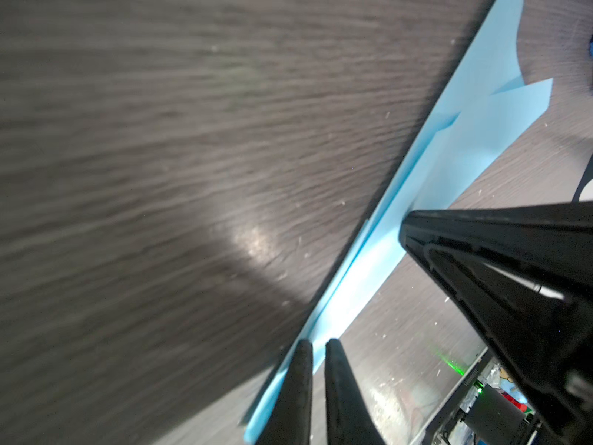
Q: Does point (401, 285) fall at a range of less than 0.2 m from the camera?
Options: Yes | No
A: Yes
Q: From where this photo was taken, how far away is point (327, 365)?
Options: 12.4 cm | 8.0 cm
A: 8.0 cm
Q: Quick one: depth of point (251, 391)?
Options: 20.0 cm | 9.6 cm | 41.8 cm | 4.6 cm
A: 9.6 cm
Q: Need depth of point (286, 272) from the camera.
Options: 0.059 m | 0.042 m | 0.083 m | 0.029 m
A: 0.083 m
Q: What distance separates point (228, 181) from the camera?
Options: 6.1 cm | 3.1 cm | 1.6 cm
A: 6.1 cm
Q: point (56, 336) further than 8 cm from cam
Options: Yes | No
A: No
